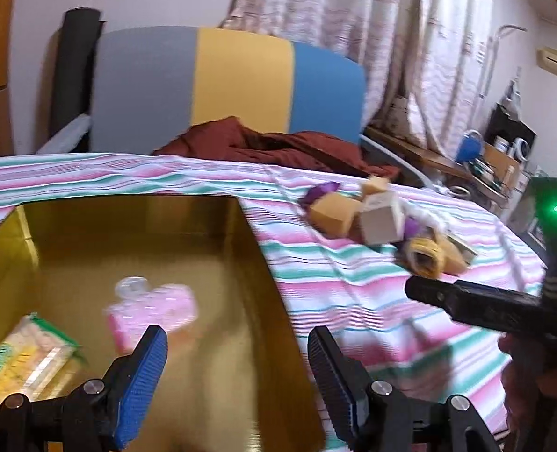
How far away does the point at (393, 373) sit from the point where this was shot?
=> approximately 214 millimetres
Camera-to-point at (149, 88) range?
=> approximately 858 millimetres
Which sits in front relative to the camera, the point at (316, 70) or the point at (320, 215)?
=> the point at (320, 215)
Please determine whether the point at (139, 288) is closer to the camera than the point at (427, 167). (yes/no)
=> yes
How far off is the point at (316, 70) from the point at (320, 215)?
=> approximately 931 millimetres
Estimate the distance between the camera and the point at (281, 36).
=> approximately 1118 millimetres
